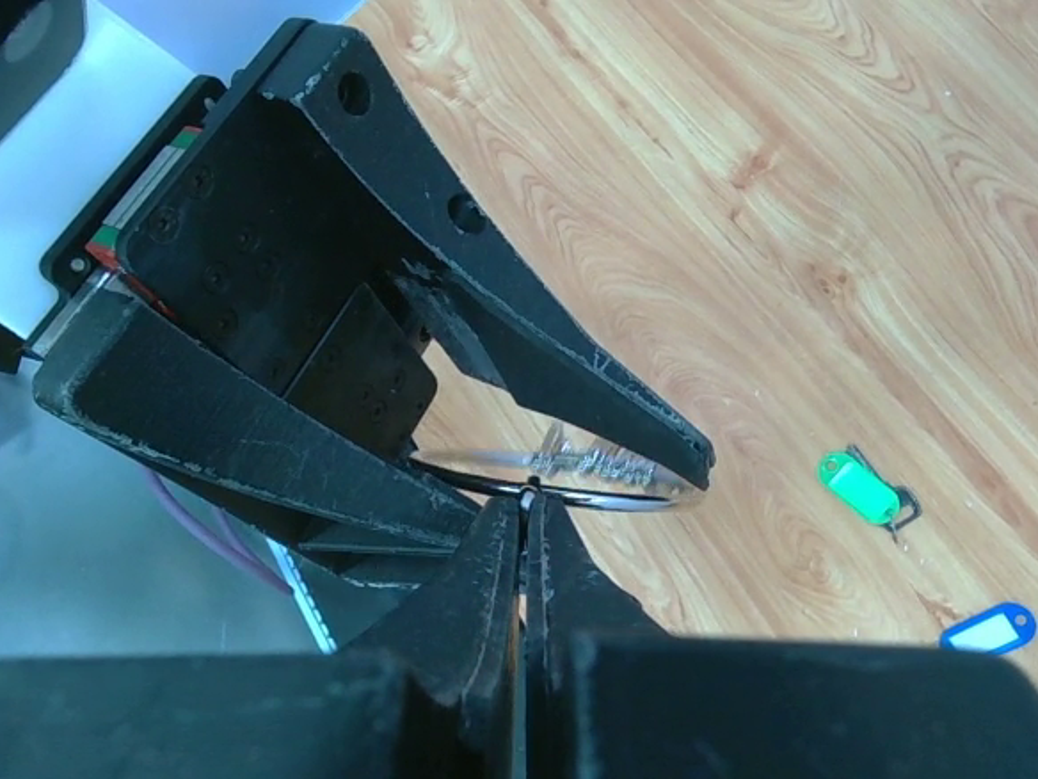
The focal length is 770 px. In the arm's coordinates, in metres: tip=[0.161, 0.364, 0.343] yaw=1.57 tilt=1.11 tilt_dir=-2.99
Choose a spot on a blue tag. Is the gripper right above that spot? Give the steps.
Blue tag: pixel (998, 630)
Where the gripper would land: (684, 561)
Gap right in the picture: about 0.161 m
Gap up in the picture: about -0.038 m
Picture right, in the arm's axes = (cos(yaw), sin(yaw)) = (cos(1.57), sin(1.57)) = (0.001, 1.000)
Picture up, in the arm's axes = (-sin(yaw), cos(yaw)) = (-1.000, 0.001)
Move = gap right * picture right + gap up * picture up = 0.161 * (0.001, 1.000) + (-0.038) * (-1.000, 0.001) = (0.038, 0.161) m
Target = tip + move = (0.161, 0.364) + (0.038, 0.161) = (0.199, 0.525) m
Length of the move = sqrt(0.038^2 + 0.161^2) = 0.165 m
Lined up (within 0.02 m)? 0.165 >= 0.02, so no
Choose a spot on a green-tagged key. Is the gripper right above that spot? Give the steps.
Green-tagged key: pixel (877, 498)
Where the gripper would land: (684, 561)
Gap right in the picture: about 0.108 m
Gap up in the picture: about 0.032 m
Picture right, in the arm's axes = (cos(yaw), sin(yaw)) = (cos(1.57), sin(1.57)) = (0.001, 1.000)
Picture up, in the arm's axes = (-sin(yaw), cos(yaw)) = (-1.000, 0.001)
Move = gap right * picture right + gap up * picture up = 0.108 * (0.001, 1.000) + 0.032 * (-1.000, 0.001) = (-0.032, 0.108) m
Target = tip + move = (0.161, 0.364) + (-0.032, 0.108) = (0.129, 0.472) m
Length of the move = sqrt((-0.032)^2 + 0.108^2) = 0.113 m
Lined up (within 0.02 m)? 0.113 >= 0.02, so no
